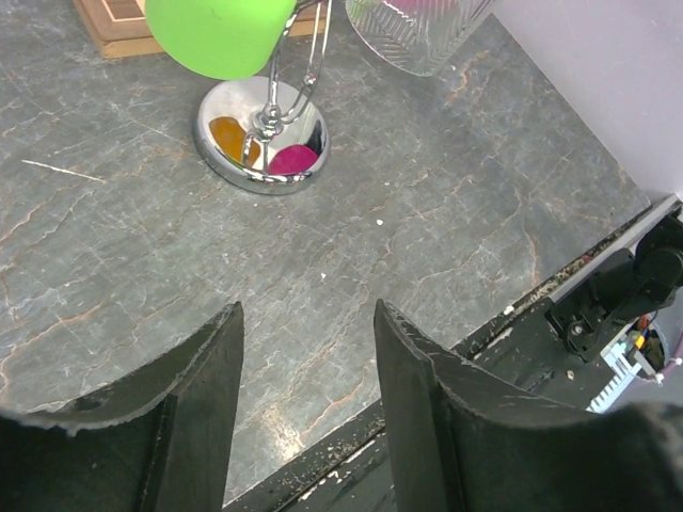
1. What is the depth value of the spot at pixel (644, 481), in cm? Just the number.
3.6
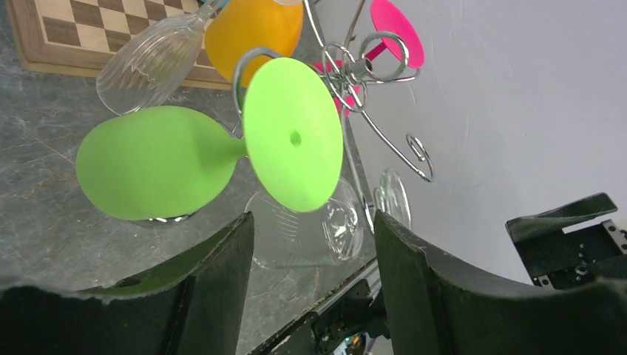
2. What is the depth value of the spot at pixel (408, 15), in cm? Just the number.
76.0
